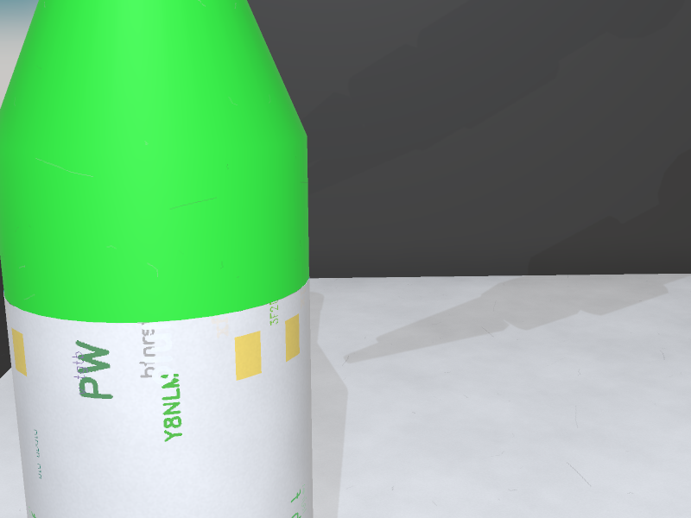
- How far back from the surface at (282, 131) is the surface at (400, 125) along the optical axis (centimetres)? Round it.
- 58 centimeters
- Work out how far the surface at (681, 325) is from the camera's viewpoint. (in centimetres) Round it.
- 65 centimeters
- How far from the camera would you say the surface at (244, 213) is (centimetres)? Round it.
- 18 centimeters
